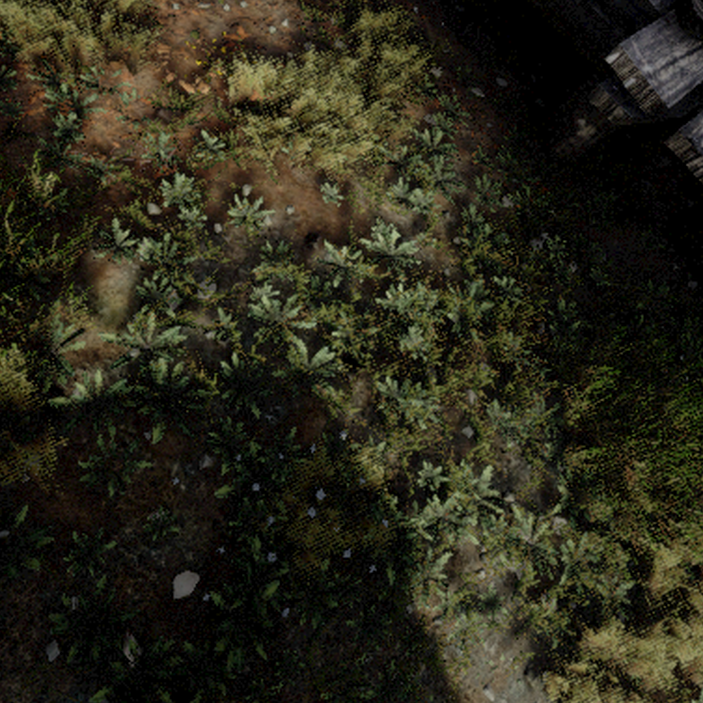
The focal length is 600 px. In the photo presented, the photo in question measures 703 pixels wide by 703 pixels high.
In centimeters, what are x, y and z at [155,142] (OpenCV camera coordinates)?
(-121, -131, 353)

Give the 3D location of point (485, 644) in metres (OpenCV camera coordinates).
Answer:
(0.74, 1.57, 3.58)

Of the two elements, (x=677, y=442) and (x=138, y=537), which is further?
(x=677, y=442)

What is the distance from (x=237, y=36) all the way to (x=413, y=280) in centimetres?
222

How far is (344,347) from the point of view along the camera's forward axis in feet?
11.3

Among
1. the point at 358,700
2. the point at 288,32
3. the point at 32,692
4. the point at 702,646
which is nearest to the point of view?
the point at 32,692

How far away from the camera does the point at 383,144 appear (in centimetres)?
418

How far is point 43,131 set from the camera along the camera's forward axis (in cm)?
331

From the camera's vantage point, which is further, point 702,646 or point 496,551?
point 702,646

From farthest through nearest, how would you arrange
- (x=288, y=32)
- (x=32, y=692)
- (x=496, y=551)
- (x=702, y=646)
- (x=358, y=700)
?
1. (x=288, y=32)
2. (x=702, y=646)
3. (x=496, y=551)
4. (x=358, y=700)
5. (x=32, y=692)

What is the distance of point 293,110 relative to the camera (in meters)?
3.85

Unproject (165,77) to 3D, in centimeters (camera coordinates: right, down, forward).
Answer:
(-124, -183, 372)

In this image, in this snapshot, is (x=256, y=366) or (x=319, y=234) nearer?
(x=256, y=366)

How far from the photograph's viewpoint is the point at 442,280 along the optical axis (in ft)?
13.2

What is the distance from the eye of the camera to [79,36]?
337cm

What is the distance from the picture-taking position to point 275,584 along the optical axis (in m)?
3.04

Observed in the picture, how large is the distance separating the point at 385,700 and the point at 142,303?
2383 millimetres

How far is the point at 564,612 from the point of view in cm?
374

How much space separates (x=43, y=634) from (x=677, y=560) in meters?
3.73

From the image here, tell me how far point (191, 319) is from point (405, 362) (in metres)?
1.25

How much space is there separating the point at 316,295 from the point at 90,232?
1.29 m

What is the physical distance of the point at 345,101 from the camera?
3985mm

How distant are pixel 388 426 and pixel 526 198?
223 centimetres
